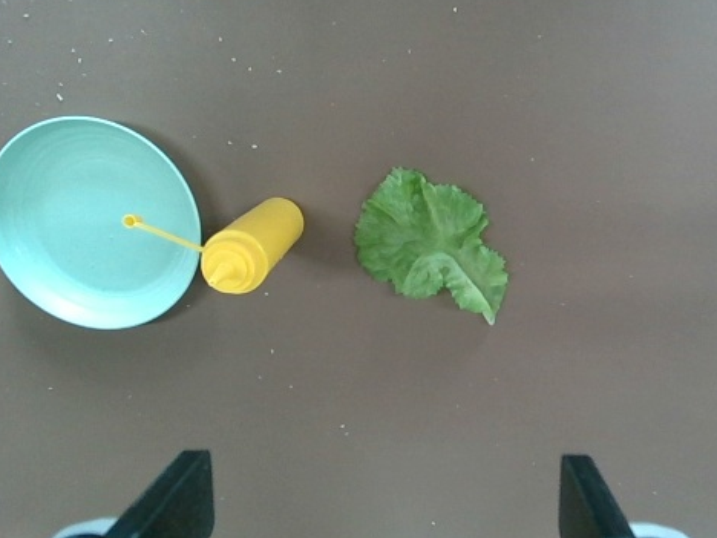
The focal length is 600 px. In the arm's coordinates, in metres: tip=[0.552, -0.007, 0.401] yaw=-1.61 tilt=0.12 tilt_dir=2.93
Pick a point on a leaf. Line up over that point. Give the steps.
Leaf: pixel (419, 227)
Spot straight below the gripper: (423, 218)
Offset right in the picture ≈ -0.005 m
Offset up in the picture ≈ -0.008 m
Picture right, in the arm's axes = (cos(yaw), sin(yaw)) = (cos(-1.61), sin(-1.61)) = (-0.039, -0.999)
Picture up, in the arm's axes = (-sin(yaw), cos(yaw)) = (0.999, -0.039)
Move = offset right * picture right + offset up * picture up = -0.005 * (-0.039, -0.999) + (-0.008) * (0.999, -0.039) = (-0.008, 0.005) m
New position = tip + move = (0.552, -0.007) + (-0.008, 0.005) = (0.544, -0.002) m
Distance to move = sqrt((-0.008)^2 + 0.005^2) = 0.009 m
Already lined up (within 0.02 m)? 0.009 < 0.02, so yes
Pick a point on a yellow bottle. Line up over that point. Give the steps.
Yellow bottle: pixel (241, 253)
Spot straight below the gripper: (423, 218)
Offset right in the picture ≈ -0.123 m
Offset up in the picture ≈ 0.002 m
Picture right, in the arm's axes = (cos(yaw), sin(yaw)) = (cos(-1.61), sin(-1.61)) = (-0.039, -0.999)
Picture up, in the arm's axes = (-sin(yaw), cos(yaw)) = (0.999, -0.039)
Move = offset right * picture right + offset up * picture up = -0.123 * (-0.039, -0.999) + 0.002 * (0.999, -0.039) = (0.007, 0.123) m
New position = tip + move = (0.552, -0.007) + (0.007, 0.123) = (0.559, 0.116) m
Distance to move = sqrt(0.007^2 + 0.123^2) = 0.123 m
Already lined up (within 0.02 m)? 0.123 >= 0.02, so no
